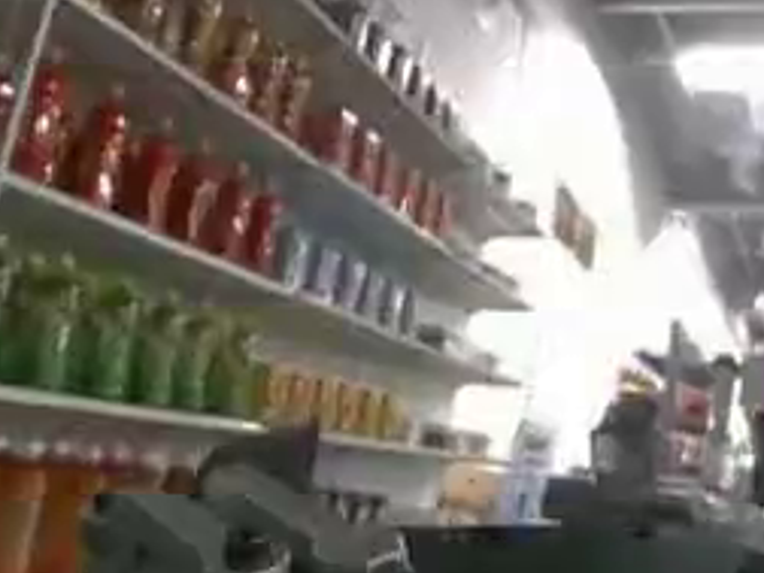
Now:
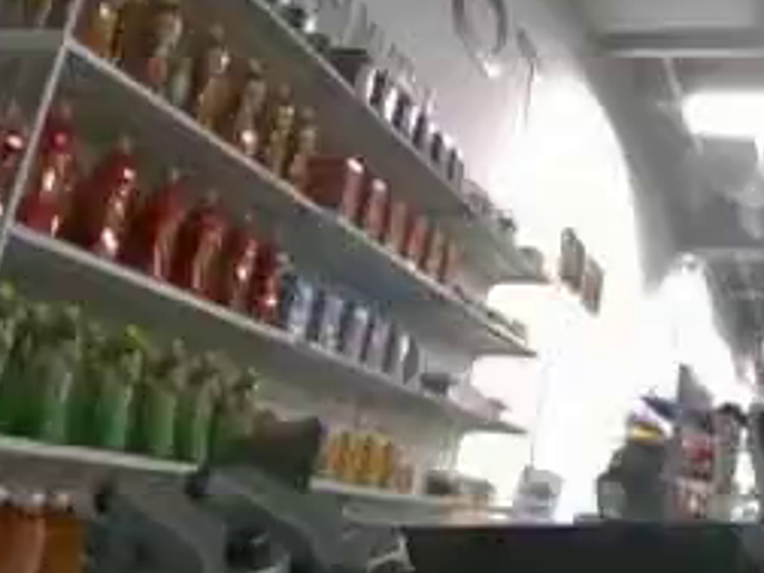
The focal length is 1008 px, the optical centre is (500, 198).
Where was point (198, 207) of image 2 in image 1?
[192, 157]
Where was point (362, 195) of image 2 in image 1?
[356, 148]
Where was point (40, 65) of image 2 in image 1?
[31, 11]
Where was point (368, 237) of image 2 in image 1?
[363, 190]
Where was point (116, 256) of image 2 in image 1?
[112, 205]
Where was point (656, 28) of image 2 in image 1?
out of view
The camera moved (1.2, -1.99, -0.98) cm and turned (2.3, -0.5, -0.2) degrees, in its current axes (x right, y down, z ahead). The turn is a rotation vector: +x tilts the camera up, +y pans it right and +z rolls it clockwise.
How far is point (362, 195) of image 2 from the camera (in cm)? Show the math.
Match in image 1: (356, 148)
Lens distortion: small
With the camera's turn undone = (356, 148) rotated by (-2.3, 0.5, 0.2) degrees = (365, 188)
Disparity in y = 188 - 195 = -7 px, too small to triangulate
Depth: about 256.8 cm
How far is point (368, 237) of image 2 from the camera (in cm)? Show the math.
Match in image 1: (363, 190)
Lens distortion: small
With the camera's turn undone = (363, 190) rotated by (-2.3, 0.5, 0.2) degrees = (372, 230)
Disparity in y = 230 - 237 = -7 px, too small to triangulate
Depth: about 252.9 cm
